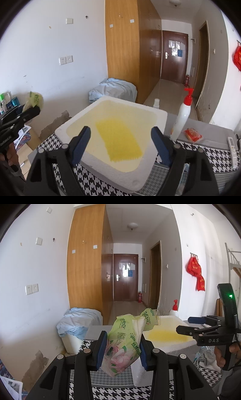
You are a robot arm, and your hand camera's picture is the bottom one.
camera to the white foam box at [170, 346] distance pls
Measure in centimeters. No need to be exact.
Looks like 16 cm.
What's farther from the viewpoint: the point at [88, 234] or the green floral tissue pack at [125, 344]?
The point at [88, 234] is further.
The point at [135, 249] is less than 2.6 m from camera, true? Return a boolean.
false
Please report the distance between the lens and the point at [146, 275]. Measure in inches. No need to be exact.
Around 123 in.
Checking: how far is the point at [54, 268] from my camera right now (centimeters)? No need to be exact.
I'd estimate 90 cm.
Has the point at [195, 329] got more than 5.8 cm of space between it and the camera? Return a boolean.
true
